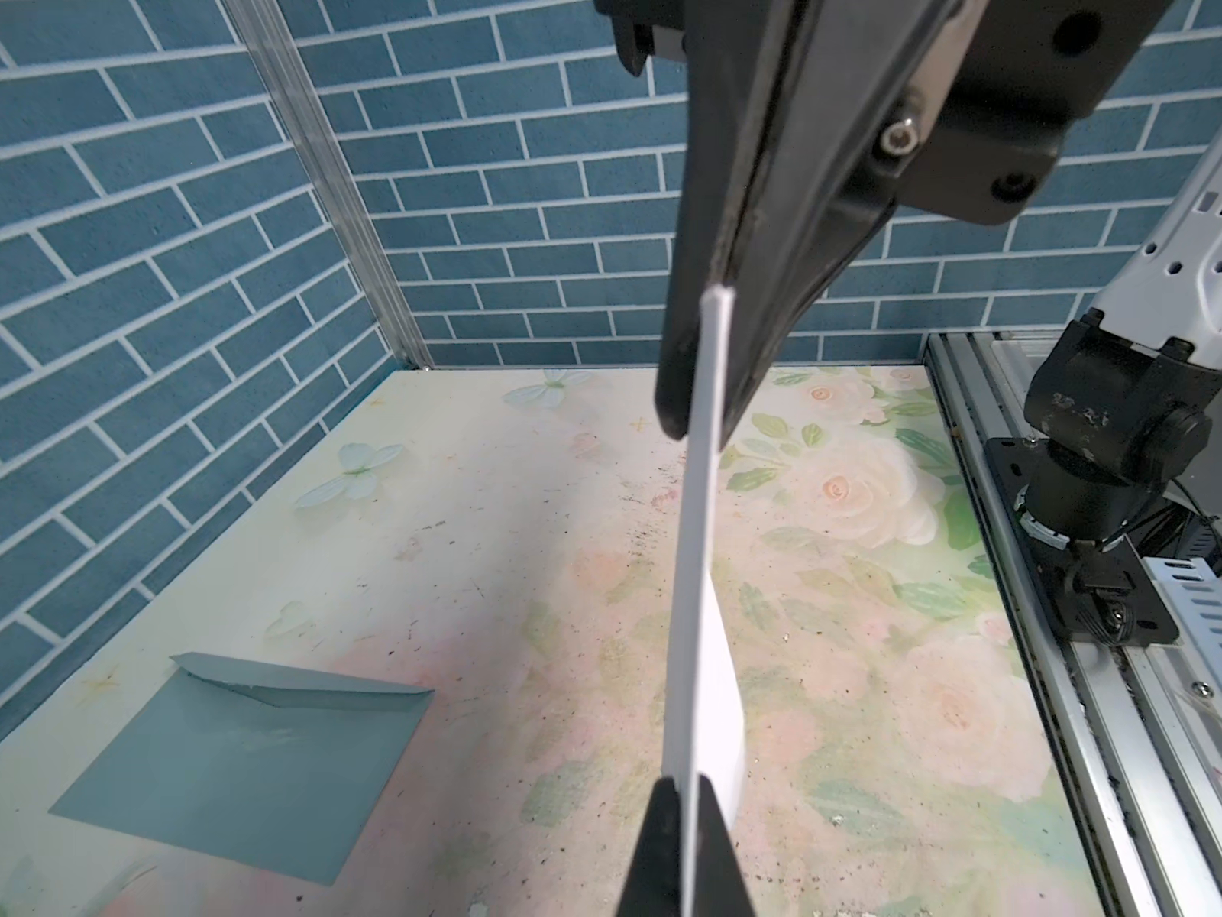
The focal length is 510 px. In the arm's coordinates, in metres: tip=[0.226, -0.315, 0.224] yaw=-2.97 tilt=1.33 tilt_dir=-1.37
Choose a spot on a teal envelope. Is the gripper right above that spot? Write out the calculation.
Teal envelope: at (247, 769)
Going straight down, the gripper lands at: (673, 799)
Gap right in the image ~ -0.309 m
Gap up in the image ~ 0.115 m
Image right, in the arm's axes = (cos(yaw), sin(yaw)) = (cos(-2.97), sin(-2.97)) = (-0.985, -0.171)
Image up, in the arm's axes = (-sin(yaw), cos(yaw)) = (0.171, -0.985)
Move = gap right * image right + gap up * image up = -0.309 * (-0.985, -0.171) + 0.115 * (0.171, -0.985) = (0.324, -0.060) m
Goal = tip + move = (0.226, -0.315) + (0.324, -0.060) = (0.550, -0.375) m
Length of the move = sqrt(0.324**2 + (-0.060)**2) = 0.330 m
Lined up (within 0.02 m)? 0.330 >= 0.02, so no
